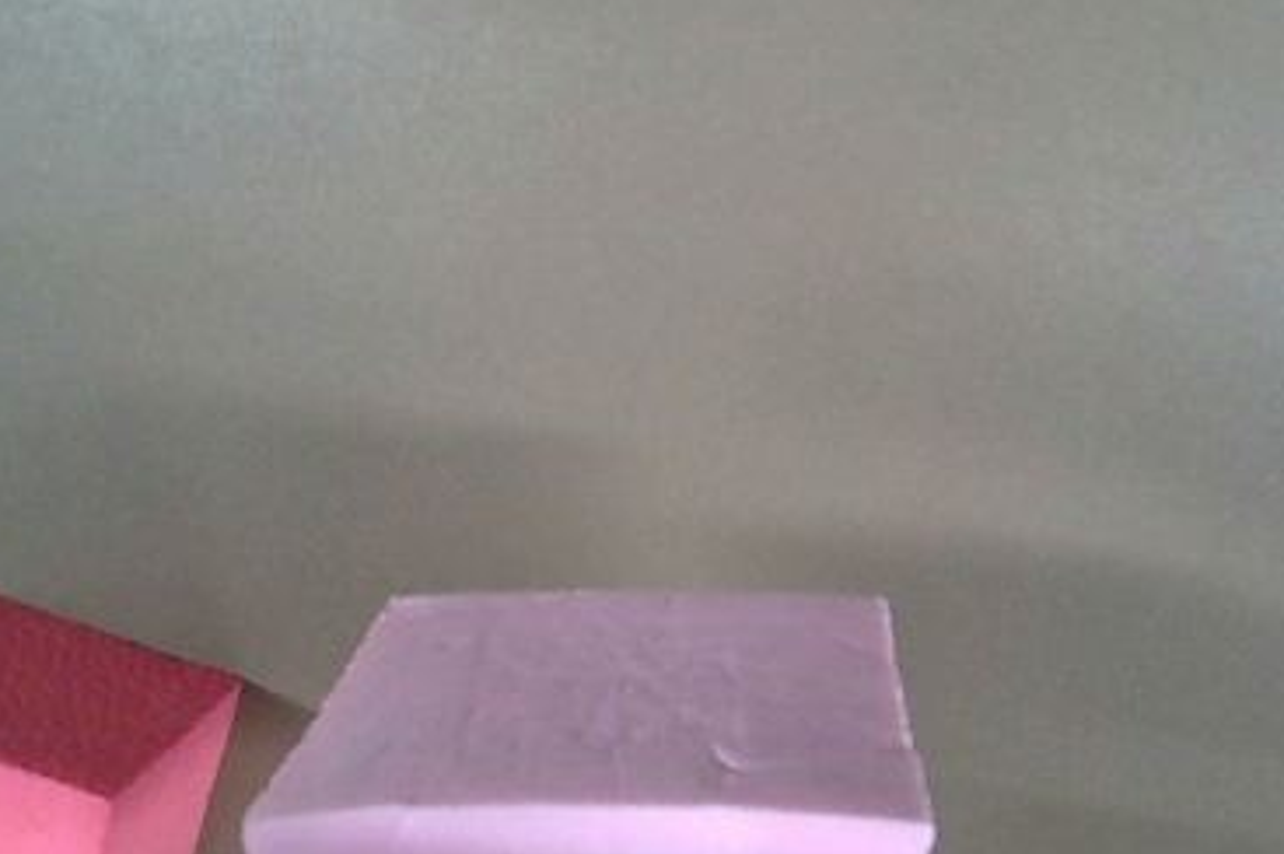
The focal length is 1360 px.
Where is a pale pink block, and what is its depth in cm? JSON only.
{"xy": [642, 789], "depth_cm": 12.4}
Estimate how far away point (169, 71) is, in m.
0.26
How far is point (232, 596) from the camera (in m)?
0.28
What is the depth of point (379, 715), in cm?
13.8
